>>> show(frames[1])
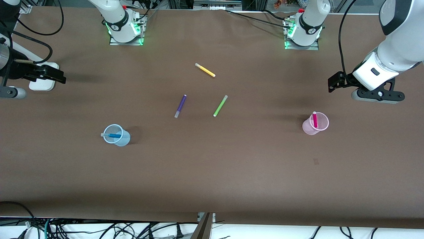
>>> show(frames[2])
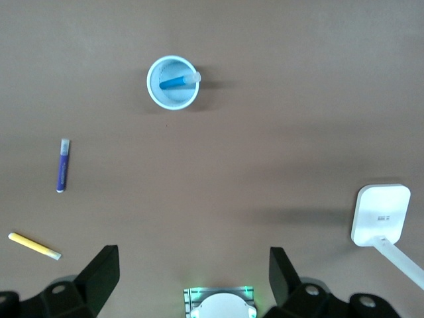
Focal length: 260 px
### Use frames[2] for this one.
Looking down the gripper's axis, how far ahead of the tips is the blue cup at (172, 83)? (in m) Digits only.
0.364

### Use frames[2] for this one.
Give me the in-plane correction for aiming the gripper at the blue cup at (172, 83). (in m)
left by 0.067, up by 0.170

